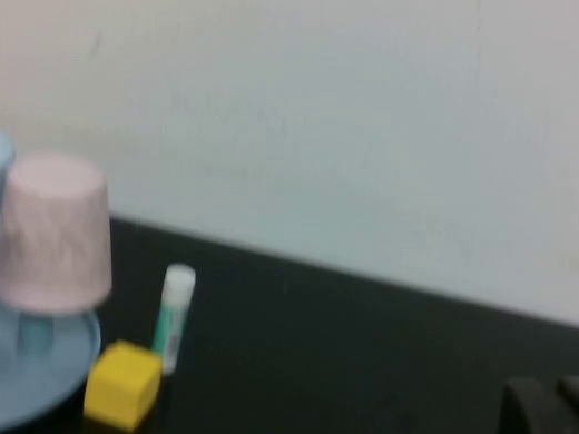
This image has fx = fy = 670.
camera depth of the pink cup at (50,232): 353 mm
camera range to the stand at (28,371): 388 mm
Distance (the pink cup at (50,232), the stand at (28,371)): 93 mm
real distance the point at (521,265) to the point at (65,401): 391 mm
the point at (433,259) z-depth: 586 mm
